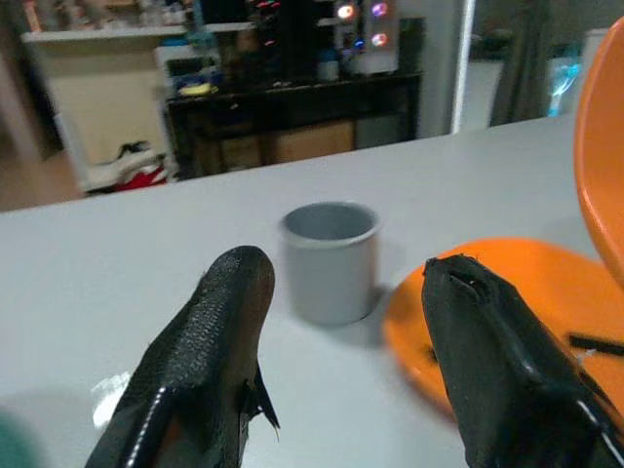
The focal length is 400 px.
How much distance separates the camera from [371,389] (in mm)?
267

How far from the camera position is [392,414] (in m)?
0.249

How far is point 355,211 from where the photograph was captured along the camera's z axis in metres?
0.340

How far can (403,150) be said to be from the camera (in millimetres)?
837

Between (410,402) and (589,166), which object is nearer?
(589,166)

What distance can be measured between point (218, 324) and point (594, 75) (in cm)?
21.9

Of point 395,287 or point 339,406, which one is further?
point 395,287

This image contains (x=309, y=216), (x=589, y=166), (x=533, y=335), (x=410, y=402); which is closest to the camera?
(x=533, y=335)

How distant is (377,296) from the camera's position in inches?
13.89

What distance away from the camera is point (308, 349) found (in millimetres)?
304

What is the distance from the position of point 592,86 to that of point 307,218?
8.61 inches

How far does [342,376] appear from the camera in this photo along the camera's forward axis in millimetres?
278

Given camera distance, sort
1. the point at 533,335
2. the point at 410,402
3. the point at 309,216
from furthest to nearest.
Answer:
the point at 309,216 → the point at 410,402 → the point at 533,335

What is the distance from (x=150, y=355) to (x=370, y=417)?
216 mm

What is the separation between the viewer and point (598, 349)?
0.270 metres

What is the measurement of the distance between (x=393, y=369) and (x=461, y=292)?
22.0cm

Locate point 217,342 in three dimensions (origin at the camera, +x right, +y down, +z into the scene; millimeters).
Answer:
(-15, 17, 63)

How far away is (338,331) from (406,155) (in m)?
0.577

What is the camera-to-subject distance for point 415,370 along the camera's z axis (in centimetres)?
24.8

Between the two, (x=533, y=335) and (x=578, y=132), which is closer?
(x=533, y=335)

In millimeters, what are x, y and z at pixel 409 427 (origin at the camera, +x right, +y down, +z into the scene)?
(58, 117, 240)

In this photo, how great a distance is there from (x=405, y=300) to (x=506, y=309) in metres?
0.259

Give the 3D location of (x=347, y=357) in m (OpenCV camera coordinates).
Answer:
(0.025, 0.091, 0.295)
